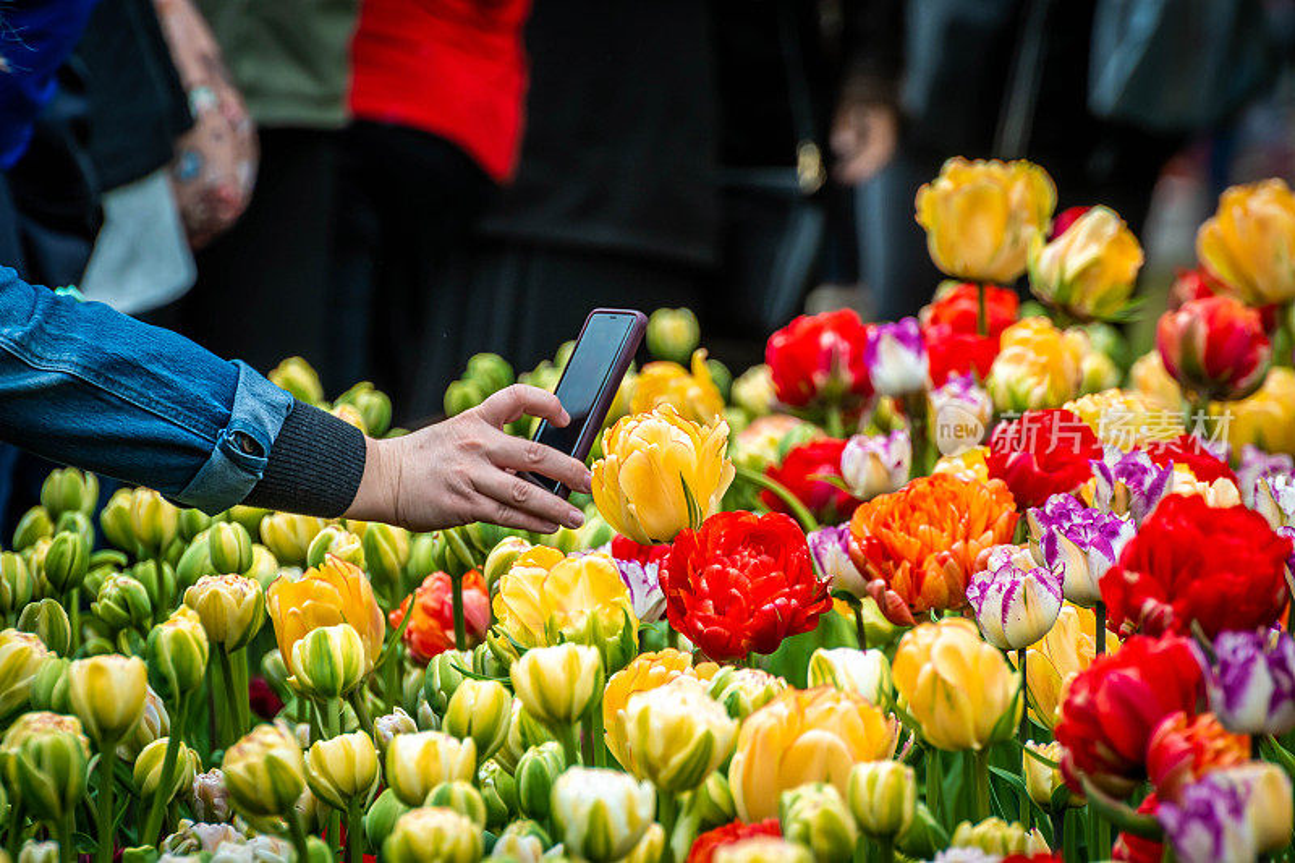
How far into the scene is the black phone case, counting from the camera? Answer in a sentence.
Measured from the camera, the black phone case is 153cm away.
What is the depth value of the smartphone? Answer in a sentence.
The smartphone appears at a camera distance of 154cm.
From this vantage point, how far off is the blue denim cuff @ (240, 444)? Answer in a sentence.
The image puts the blue denim cuff @ (240, 444) at a depth of 144cm.
